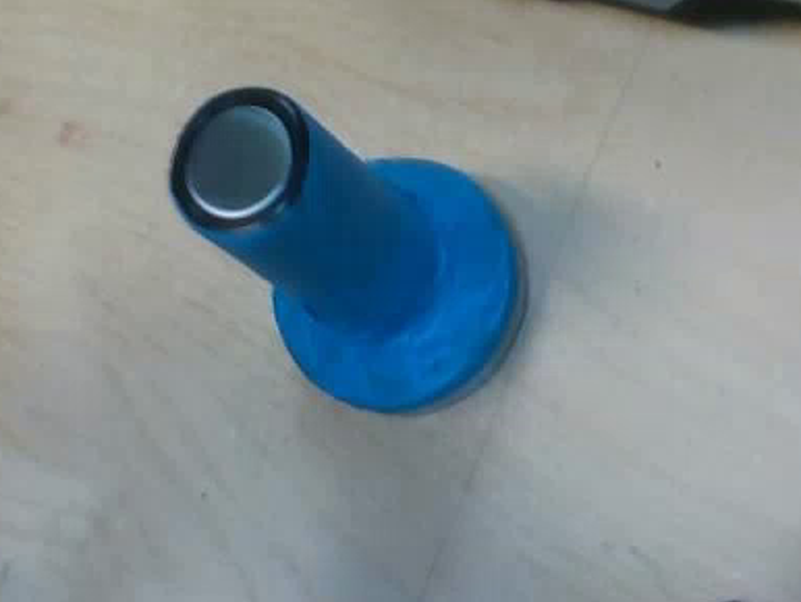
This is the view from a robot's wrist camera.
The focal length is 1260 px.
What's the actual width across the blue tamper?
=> 4.2 cm
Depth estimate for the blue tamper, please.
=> 20.9 cm
